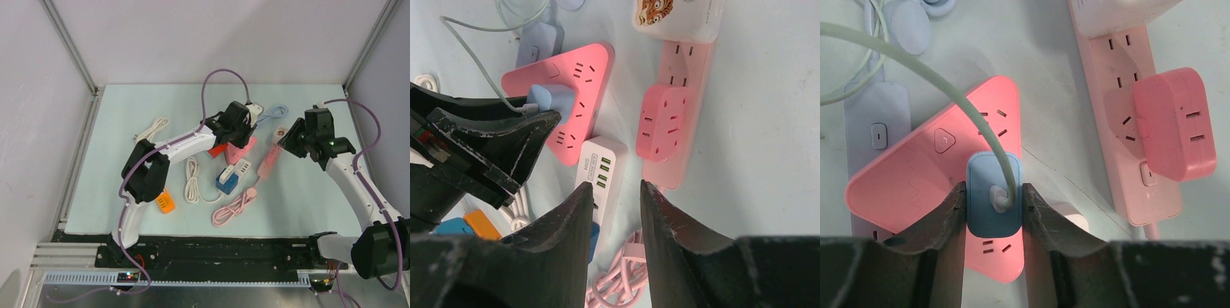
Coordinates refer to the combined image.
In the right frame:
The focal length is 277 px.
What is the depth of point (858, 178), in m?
0.165
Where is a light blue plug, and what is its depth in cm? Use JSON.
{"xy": [993, 204], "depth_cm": 13.1}
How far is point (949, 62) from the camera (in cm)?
22.2
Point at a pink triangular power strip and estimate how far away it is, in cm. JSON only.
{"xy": [918, 186], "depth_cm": 17.9}
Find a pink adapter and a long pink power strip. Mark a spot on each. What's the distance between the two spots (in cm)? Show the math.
Pink adapter: at (1175, 122), depth ≈ 14.9 cm
Long pink power strip: at (1136, 160), depth ≈ 20.4 cm
Offset across the image ≈ 2.3 cm
Depth offset = 20.4 - 14.9 = 5.5 cm
Straight-line distance = sqrt(offset across the image^2 + depth offset^2) = sqrt(2.3^2 + 5.5^2) = 6.0 cm
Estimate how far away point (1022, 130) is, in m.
0.228
